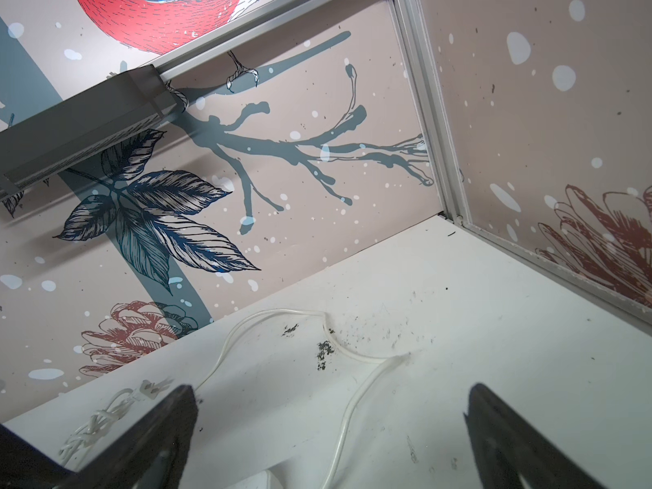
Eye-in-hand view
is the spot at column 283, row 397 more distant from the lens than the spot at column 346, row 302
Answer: No.
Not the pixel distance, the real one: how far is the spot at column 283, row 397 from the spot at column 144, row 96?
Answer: 390 millimetres.
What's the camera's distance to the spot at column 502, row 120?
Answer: 356 millimetres.
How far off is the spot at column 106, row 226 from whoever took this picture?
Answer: 536 millimetres.
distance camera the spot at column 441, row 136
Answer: 515 millimetres.
